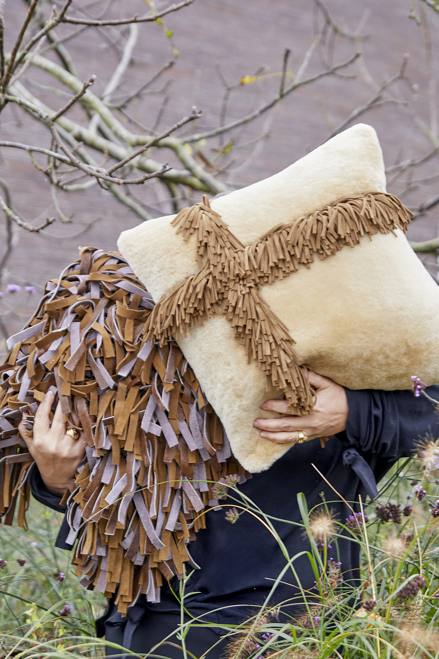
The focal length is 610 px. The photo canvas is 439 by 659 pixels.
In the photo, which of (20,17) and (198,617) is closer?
(198,617)

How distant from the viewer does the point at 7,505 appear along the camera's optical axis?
1.32m

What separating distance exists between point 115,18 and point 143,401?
21.1 ft

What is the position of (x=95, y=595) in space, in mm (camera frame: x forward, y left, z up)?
(1817, 380, -815)

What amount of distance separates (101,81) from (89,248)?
5.74 m

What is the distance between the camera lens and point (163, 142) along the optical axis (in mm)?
2053

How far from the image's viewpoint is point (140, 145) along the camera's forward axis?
2651mm

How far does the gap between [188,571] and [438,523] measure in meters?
0.57

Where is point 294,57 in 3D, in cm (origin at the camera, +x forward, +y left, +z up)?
(792, -94, 339)

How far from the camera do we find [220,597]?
4.03ft

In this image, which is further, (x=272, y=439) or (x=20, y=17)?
(x=20, y=17)

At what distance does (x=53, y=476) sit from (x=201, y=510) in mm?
328

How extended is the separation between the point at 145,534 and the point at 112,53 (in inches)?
250

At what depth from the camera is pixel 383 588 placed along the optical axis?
127cm

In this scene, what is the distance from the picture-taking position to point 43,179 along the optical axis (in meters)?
6.02

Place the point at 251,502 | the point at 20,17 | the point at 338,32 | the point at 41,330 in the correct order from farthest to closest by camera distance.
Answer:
the point at 20,17, the point at 338,32, the point at 41,330, the point at 251,502

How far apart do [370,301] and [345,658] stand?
2.30 ft

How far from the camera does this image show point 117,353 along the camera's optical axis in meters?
1.24

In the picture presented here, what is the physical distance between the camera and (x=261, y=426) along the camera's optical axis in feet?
3.88

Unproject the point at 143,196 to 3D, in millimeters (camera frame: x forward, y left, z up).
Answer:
(6834, 836, 1461)

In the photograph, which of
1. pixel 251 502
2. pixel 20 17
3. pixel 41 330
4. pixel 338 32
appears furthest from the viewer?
pixel 20 17

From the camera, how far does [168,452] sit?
47.6 inches
